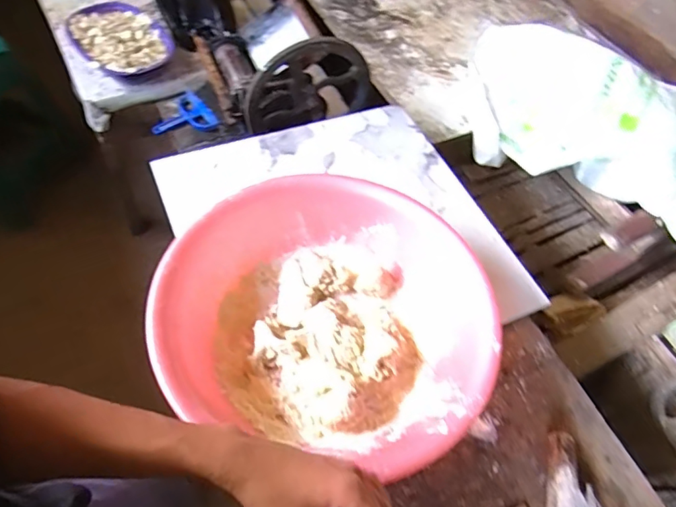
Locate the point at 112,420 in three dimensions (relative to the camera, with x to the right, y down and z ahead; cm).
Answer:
(-16.8, 12.4, 37.5)

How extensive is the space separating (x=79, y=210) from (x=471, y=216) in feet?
5.052

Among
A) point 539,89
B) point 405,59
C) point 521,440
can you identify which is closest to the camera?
point 521,440

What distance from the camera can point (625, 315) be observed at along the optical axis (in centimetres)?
102.6

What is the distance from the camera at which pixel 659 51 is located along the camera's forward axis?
1.611 meters

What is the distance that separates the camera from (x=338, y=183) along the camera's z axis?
0.734m

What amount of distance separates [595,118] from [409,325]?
760 mm

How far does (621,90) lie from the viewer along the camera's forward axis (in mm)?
1144

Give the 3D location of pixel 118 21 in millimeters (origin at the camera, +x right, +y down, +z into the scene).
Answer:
(-588, -620, 1348)

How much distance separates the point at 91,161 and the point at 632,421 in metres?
1.792

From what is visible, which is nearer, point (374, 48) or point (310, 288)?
point (310, 288)

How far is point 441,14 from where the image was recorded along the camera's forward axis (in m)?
1.614

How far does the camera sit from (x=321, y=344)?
65.5 centimetres

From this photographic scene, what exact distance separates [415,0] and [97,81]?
1.024 meters

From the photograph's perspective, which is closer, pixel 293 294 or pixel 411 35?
pixel 293 294

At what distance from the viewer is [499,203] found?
4.693ft

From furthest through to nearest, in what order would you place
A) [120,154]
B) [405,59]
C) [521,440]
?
1. [120,154]
2. [405,59]
3. [521,440]

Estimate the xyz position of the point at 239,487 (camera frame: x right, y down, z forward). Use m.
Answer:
(-0.073, 0.173, 0.373)

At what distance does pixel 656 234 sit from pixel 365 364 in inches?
35.09

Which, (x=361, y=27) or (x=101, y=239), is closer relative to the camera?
(x=361, y=27)

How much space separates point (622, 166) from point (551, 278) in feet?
1.027

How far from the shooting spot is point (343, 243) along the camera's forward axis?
0.779 metres

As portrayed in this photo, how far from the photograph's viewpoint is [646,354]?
3.242 ft
